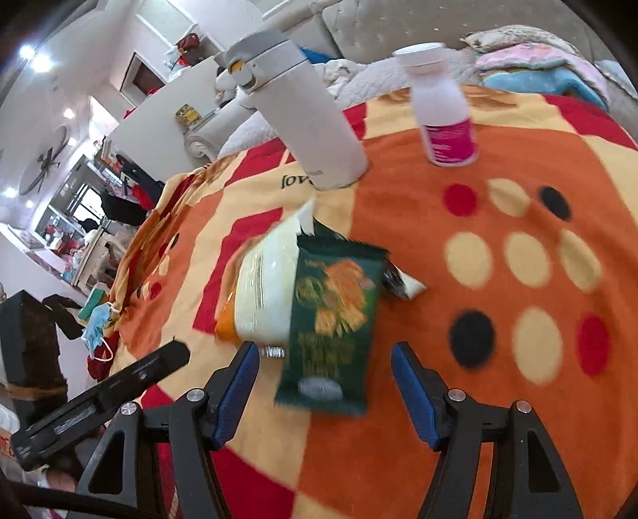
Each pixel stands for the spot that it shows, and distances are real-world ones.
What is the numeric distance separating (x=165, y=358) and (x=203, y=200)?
399 mm

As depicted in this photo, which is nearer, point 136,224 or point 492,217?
point 492,217

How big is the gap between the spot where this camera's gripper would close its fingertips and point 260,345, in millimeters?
43

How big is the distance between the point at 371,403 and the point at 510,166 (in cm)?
20.6

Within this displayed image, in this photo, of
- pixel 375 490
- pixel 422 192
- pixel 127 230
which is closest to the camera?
pixel 375 490

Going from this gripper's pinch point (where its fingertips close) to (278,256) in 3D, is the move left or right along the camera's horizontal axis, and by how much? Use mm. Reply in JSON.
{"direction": "left", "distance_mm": 28}

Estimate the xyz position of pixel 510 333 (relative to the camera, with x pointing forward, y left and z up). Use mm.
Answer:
(100, -100, -26)

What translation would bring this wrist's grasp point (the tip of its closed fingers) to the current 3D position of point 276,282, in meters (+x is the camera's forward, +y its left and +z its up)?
(0.017, 0.028, 0.037)

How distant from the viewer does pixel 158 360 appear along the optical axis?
0.126 meters

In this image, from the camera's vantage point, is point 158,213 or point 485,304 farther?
point 158,213

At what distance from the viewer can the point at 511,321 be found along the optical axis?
102 mm

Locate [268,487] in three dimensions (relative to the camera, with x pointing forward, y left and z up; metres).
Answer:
(0.121, 0.036, -0.138)

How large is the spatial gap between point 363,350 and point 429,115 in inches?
6.91

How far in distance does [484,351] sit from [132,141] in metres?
1.859

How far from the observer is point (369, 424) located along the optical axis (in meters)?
0.118

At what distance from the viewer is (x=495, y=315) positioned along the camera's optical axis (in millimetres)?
109

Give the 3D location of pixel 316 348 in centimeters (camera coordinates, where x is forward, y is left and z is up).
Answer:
(12.5, 0.3, -3.4)

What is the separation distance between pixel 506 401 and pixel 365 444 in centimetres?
7.9

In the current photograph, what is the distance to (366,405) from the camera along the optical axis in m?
0.123

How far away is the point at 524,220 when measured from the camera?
118 millimetres

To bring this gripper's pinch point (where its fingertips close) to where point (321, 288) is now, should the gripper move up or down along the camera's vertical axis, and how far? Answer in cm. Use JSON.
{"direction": "up", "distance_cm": 3.4}

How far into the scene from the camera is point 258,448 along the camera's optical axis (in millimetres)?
141

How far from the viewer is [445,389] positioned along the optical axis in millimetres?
77

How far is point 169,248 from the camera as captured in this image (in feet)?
1.306

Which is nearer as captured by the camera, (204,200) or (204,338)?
(204,338)

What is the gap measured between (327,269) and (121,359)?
455 mm

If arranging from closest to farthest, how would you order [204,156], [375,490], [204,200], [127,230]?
[375,490] < [204,200] < [204,156] < [127,230]
